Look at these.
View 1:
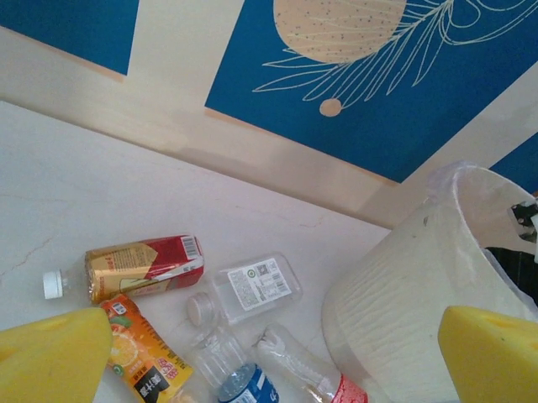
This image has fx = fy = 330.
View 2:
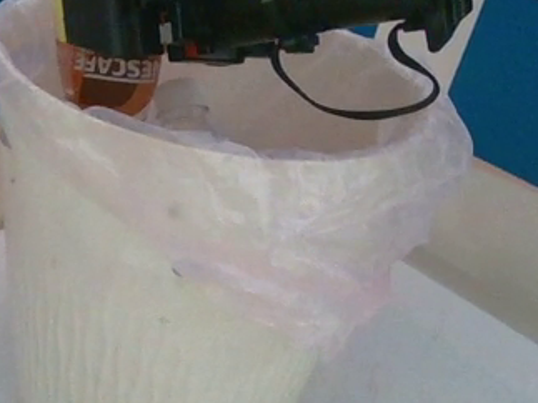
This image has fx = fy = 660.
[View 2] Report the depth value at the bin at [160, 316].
334 mm

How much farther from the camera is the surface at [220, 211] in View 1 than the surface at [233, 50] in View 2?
255 mm

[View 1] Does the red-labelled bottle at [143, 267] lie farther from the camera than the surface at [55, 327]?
Yes

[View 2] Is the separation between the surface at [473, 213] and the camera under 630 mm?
No

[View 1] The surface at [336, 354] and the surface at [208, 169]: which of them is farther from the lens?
The surface at [208, 169]

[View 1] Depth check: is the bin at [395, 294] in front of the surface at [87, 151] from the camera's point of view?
Yes

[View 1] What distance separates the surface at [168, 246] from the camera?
432 mm

